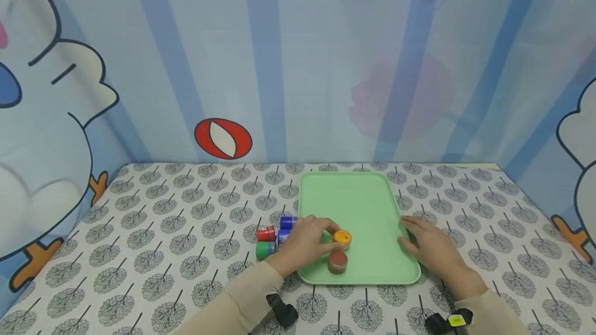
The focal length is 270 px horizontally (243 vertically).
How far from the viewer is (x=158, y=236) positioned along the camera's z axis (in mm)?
544

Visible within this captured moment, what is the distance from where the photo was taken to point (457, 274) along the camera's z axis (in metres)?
0.415

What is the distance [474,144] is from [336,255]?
0.494 m

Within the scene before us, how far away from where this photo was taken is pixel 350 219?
55.9 centimetres

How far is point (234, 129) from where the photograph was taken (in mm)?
649

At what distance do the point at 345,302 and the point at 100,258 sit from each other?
1.462 ft

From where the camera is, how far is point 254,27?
48.3 centimetres

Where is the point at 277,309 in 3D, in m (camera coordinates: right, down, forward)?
(-0.030, 0.228, 0.395)

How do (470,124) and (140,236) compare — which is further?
(470,124)

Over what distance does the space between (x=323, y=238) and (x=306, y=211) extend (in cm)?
8.0

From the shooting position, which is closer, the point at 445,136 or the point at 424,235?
the point at 424,235

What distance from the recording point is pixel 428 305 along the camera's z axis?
17.15 inches

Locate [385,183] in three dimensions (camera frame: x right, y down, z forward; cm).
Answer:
(21.5, 4.2, 64.4)

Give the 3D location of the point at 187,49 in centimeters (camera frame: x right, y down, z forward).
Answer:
(-21.3, -25.2, 51.4)

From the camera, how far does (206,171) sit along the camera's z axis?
68.6 cm

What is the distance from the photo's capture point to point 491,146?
66.2 centimetres

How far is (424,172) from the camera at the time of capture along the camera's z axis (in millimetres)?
683

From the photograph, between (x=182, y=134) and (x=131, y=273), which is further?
(x=182, y=134)

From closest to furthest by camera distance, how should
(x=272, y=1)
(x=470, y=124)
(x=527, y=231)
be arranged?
(x=272, y=1), (x=527, y=231), (x=470, y=124)

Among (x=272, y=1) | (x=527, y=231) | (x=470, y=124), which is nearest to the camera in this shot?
(x=272, y=1)

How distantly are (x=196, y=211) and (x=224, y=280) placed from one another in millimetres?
186

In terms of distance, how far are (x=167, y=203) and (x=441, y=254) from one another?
0.561m

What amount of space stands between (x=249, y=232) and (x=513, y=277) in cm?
49.6
